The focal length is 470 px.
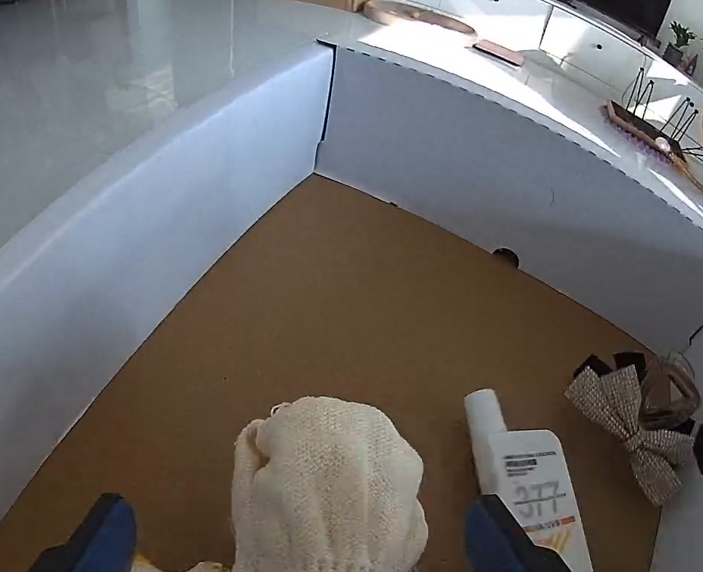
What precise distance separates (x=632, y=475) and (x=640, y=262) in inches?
4.55

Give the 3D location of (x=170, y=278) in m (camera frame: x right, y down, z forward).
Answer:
(-0.083, -0.005, 0.202)

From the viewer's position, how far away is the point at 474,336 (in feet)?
0.770

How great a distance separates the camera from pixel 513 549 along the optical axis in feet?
0.262

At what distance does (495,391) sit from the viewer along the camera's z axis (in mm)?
216

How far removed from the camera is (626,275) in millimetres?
240

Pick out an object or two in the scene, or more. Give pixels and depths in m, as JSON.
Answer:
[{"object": "white bottle", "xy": [529, 477], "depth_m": 0.166}, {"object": "bow clip", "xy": [632, 428], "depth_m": 0.185}]

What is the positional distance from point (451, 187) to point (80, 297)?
0.667 ft

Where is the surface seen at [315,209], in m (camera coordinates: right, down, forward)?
(-0.021, -0.046, 0.277)

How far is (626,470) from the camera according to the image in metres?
0.199

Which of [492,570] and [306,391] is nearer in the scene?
[492,570]

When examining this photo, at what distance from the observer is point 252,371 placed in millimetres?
200

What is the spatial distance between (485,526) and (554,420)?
0.139 metres

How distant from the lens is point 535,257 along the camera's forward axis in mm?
266

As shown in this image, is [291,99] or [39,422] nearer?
[39,422]

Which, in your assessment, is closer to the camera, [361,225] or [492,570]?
[492,570]

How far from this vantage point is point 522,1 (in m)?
2.035

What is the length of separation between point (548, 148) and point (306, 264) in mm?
144
